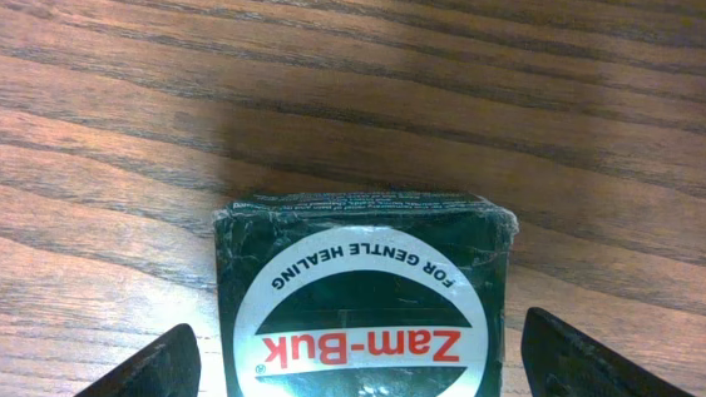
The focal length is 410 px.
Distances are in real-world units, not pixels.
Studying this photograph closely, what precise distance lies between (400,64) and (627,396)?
8.3cm

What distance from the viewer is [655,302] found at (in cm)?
11.4

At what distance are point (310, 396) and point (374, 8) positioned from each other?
9.3cm

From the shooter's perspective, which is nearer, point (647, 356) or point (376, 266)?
point (376, 266)

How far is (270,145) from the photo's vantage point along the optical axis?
0.11 m

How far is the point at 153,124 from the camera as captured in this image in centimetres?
10.6

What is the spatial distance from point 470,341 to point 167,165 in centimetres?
8.7

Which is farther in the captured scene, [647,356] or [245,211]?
[647,356]

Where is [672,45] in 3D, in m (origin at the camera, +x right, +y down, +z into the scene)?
(0.082, -0.039, 0.105)

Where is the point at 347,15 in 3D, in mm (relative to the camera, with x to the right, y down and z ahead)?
(-1, -46, 103)

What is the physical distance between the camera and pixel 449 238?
8.5 centimetres

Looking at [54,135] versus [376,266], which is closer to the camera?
[376,266]

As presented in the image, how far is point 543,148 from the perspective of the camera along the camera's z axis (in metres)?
0.11

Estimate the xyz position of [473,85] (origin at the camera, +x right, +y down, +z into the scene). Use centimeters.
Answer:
(3.1, -2.9, 10.6)

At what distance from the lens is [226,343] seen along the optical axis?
0.09 meters

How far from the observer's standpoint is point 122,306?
11.2cm

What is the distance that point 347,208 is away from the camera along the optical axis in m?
0.09

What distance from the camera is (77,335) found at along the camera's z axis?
113 millimetres

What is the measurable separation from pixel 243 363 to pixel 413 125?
70 mm

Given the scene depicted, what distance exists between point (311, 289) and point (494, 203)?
0.183 ft

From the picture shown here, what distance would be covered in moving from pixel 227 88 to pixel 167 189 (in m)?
0.03
